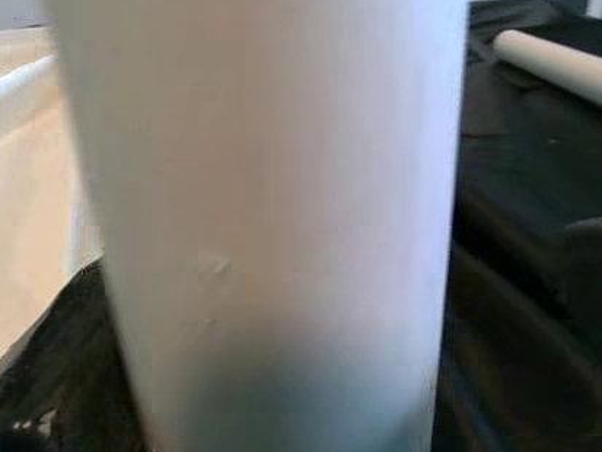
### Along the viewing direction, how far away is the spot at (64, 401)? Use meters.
0.064 meters.

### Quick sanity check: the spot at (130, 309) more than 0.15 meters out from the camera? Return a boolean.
False

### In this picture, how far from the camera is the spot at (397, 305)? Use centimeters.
6.1 centimeters.

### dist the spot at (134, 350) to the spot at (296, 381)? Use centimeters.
1.9 centimeters.

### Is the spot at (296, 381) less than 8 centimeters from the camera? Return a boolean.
True

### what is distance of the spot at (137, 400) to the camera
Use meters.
0.072 meters.

